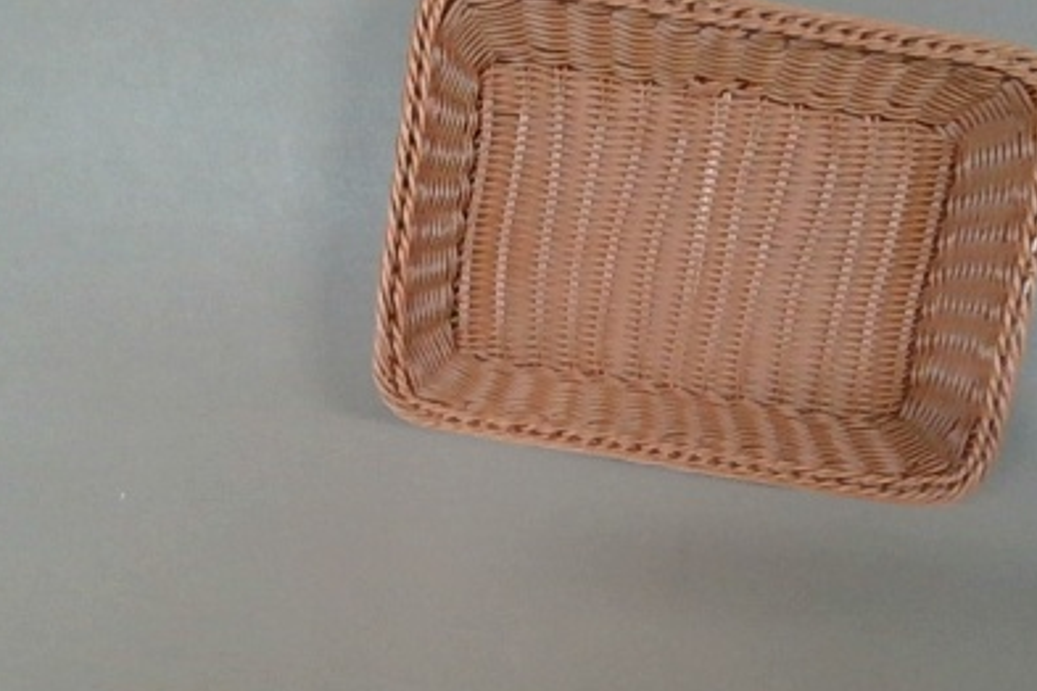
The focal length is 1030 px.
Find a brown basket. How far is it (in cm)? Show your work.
Position in the image: (711, 233)
Endpoints: (397, 180), (1032, 286)
Size in the image = √((1032 − 397)² + (286 − 180)²) = 644 px
Actual size ≈ 34.0 cm
Depth = focal length × actual size ÷ size in the image = 1030 × 34.0 ÷ 644 = 54.4 cm
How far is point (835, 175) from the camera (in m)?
0.588
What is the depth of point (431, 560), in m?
0.635
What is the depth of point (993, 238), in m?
0.554
